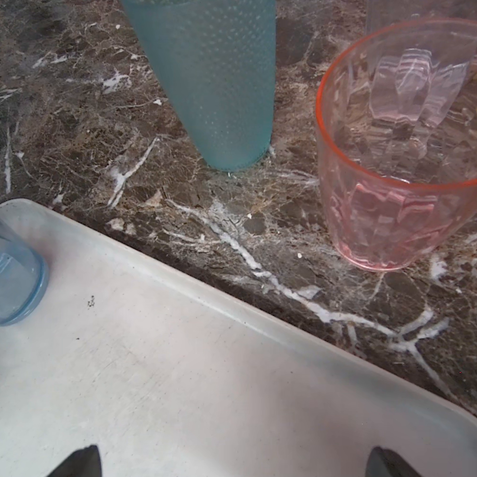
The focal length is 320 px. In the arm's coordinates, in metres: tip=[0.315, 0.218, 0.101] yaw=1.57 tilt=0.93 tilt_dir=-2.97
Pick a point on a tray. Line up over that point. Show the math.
Tray: pixel (235, 419)
Going straight down, the gripper lands at: (261, 458)
Error right in the image ≈ -0.014 m
Error up in the image ≈ 0.018 m
Image right, in the arm's axes = (cos(yaw), sin(yaw)) = (cos(1.57), sin(1.57)) = (0.001, 1.000)
Image up, in the arm's axes = (-sin(yaw), cos(yaw)) = (-1.000, 0.001)
Move = error right × image right + error up × image up = -0.014 × (0.001, 1.000) + 0.018 × (-1.000, 0.001) = (-0.018, -0.014) m
Goal = tip + move = (0.315, 0.218) + (-0.018, -0.014) = (0.297, 0.204) m
Distance to move = √((-0.018)² + (-0.014)²) = 0.023 m
Lined up already (within 0.02 m)? 0.023 ≥ 0.02, so no
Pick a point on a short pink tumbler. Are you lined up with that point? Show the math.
Short pink tumbler: pixel (438, 100)
Going straight down, the gripper lands at: (261, 458)
Error right in the image ≈ 0.101 m
Error up in the image ≈ 0.147 m
Image right, in the arm's axes = (cos(yaw), sin(yaw)) = (cos(1.57), sin(1.57)) = (0.001, 1.000)
Image up, in the arm's axes = (-sin(yaw), cos(yaw)) = (-1.000, 0.001)
Move = error right × image right + error up × image up = 0.101 × (0.001, 1.000) + 0.147 × (-1.000, 0.001) = (-0.147, 0.101) m
Goal = tip + move = (0.315, 0.218) + (-0.147, 0.101) = (0.168, 0.319) m
Distance to move = √((-0.147)² + 0.101²) = 0.178 m
Lined up (within 0.02 m)? 0.178 ≥ 0.02, so no
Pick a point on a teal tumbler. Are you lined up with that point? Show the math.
Teal tumbler: pixel (204, 31)
Going straight down, the gripper lands at: (261, 458)
Error right in the image ≈ -0.006 m
Error up in the image ≈ 0.169 m
Image right, in the arm's axes = (cos(yaw), sin(yaw)) = (cos(1.57), sin(1.57)) = (0.001, 1.000)
Image up, in the arm's axes = (-sin(yaw), cos(yaw)) = (-1.000, 0.001)
Move = error right × image right + error up × image up = -0.006 × (0.001, 1.000) + 0.169 × (-1.000, 0.001) = (-0.169, -0.006) m
Goal = tip + move = (0.315, 0.218) + (-0.169, -0.006) = (0.146, 0.212) m
Distance to move = √((-0.169)² + (-0.006)²) = 0.169 m
Lined up (within 0.02 m)? 0.169 ≥ 0.02, so no
